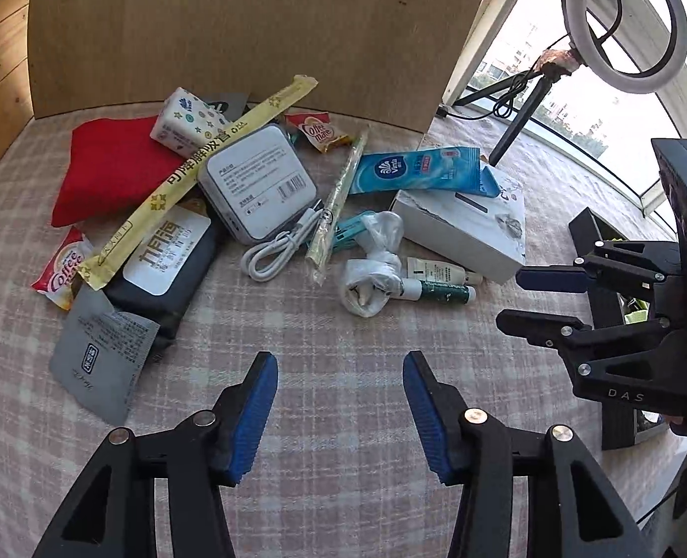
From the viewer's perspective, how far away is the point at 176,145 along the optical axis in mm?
187

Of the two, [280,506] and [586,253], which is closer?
[280,506]

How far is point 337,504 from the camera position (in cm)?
14.6

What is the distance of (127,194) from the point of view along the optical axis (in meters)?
0.17

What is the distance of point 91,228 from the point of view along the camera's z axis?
0.18 metres

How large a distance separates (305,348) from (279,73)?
27.4cm

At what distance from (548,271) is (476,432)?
148mm

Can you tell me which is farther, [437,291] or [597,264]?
[437,291]

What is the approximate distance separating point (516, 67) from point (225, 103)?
48.1cm

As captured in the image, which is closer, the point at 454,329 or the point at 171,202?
the point at 171,202

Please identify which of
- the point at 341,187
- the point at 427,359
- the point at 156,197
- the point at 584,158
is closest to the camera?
the point at 156,197

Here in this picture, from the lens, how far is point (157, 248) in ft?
0.58

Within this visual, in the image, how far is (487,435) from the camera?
6.7 centimetres

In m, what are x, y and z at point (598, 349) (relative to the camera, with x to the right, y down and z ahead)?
(0.125, 0.034, 0.107)

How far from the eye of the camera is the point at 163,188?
0.552ft

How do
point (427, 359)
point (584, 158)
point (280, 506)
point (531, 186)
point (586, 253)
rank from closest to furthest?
point (280, 506) → point (427, 359) → point (586, 253) → point (531, 186) → point (584, 158)

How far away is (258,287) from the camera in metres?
0.20

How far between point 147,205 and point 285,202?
0.10m

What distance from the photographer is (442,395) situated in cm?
8.8

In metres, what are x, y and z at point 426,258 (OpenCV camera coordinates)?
(0.069, -0.017, 0.246)

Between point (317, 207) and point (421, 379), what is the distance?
153 millimetres

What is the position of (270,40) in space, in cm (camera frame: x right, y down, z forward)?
(-7.3, -24.0, 23.1)

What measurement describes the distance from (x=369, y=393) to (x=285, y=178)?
0.508ft
